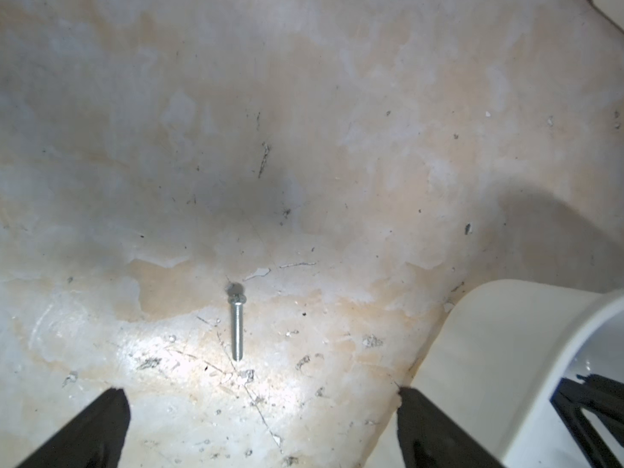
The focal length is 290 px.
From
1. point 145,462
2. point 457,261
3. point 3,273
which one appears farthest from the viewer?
point 457,261

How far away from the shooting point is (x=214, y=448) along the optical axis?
0.491 feet

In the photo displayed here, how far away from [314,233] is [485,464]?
107 mm

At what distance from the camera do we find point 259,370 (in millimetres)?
154

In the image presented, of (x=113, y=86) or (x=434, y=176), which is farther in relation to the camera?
(x=434, y=176)

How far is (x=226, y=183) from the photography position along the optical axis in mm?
138

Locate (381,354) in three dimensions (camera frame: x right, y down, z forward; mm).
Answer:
(40, 68, 178)

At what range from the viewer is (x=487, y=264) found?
0.197 meters

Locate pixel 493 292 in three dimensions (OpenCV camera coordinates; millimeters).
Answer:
(97, 30, 173)

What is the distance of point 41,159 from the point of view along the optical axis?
11.0cm

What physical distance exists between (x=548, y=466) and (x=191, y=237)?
295mm

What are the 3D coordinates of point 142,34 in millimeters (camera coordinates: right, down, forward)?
(-76, -84, 119)

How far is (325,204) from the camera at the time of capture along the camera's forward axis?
0.515ft

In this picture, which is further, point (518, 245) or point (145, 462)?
point (518, 245)

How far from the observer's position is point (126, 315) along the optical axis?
0.128 m

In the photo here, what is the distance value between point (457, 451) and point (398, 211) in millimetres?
117

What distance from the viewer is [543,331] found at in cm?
13.8

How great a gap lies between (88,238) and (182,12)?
0.106m

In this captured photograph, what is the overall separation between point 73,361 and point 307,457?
5.45 inches

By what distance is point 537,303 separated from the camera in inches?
5.95

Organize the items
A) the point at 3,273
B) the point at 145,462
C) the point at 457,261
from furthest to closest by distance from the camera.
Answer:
the point at 457,261
the point at 145,462
the point at 3,273

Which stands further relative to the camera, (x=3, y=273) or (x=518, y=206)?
(x=518, y=206)
